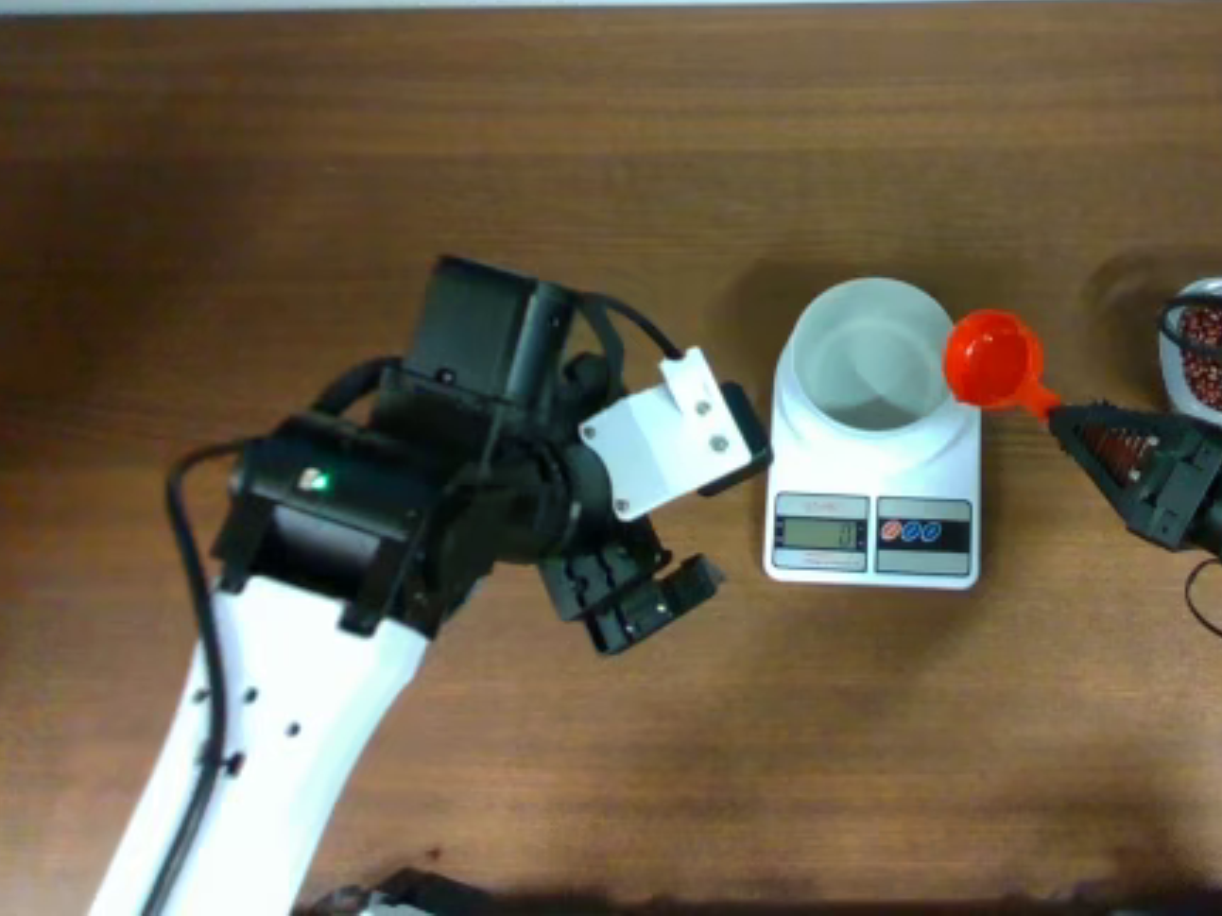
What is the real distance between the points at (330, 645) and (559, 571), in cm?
19.2
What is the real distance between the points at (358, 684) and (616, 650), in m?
0.199
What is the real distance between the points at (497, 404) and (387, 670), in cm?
10.9
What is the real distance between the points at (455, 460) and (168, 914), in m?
0.168
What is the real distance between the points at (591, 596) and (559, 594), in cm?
1.8
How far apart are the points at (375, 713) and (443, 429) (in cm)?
10.9
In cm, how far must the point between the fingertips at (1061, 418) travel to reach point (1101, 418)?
2.6
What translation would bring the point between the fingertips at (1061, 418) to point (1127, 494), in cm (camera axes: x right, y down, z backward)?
2.7, 4.1, 3.9
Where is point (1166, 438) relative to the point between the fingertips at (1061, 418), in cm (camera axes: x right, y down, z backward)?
4.6, 1.0, 4.9
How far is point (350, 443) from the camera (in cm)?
45.7
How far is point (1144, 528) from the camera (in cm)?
66.8
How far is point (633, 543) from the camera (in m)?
0.598
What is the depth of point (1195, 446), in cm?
68.2
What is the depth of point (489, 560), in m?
0.493
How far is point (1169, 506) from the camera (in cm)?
66.3
